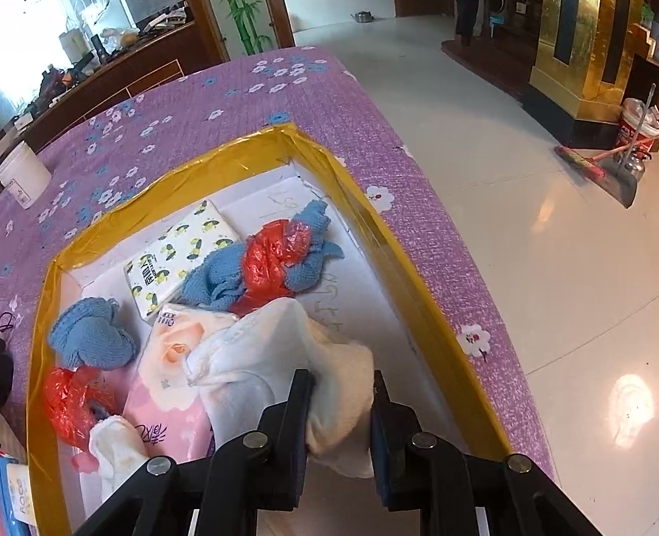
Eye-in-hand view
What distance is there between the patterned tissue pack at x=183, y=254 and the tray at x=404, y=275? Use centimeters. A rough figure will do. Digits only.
12
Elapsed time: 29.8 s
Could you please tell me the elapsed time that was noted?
29.8 seconds
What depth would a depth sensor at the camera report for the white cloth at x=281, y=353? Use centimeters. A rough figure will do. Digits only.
11
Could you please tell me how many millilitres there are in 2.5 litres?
There are 2,500 millilitres in 2.5 litres.
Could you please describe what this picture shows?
A black two-jawed gripper is at a white cloth in a shallow, yellow-edged box that also holds blue cloths, crumpled red plastic and patterned packs.
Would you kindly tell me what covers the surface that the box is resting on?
It is covered with a purple cloth that has a floral pattern.
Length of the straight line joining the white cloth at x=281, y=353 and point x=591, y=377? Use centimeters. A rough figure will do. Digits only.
111
